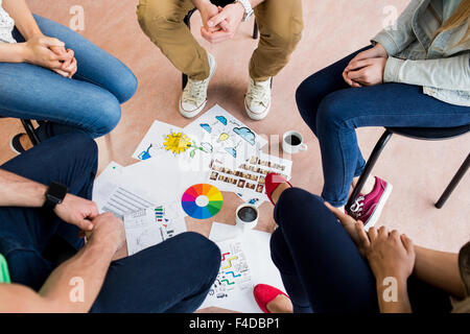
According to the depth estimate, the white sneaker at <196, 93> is two hundred centimetres from the camera.
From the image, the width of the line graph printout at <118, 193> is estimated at nineteen centimetres.
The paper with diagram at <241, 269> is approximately twenty centimetres in width.
